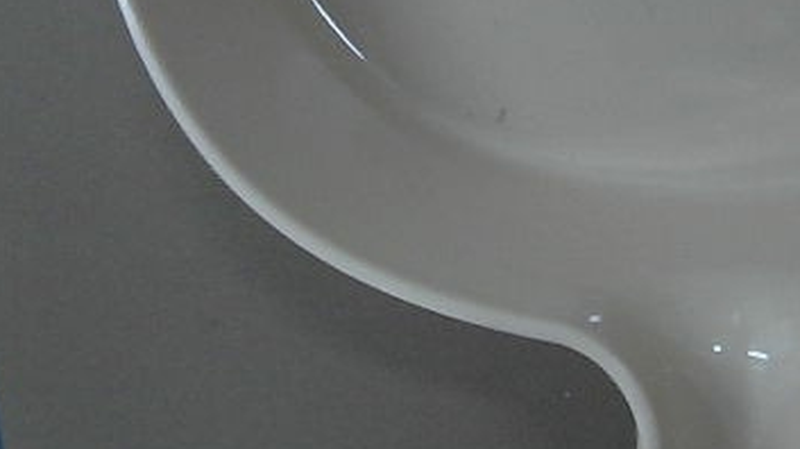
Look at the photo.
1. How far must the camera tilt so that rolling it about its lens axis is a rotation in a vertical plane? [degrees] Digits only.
69
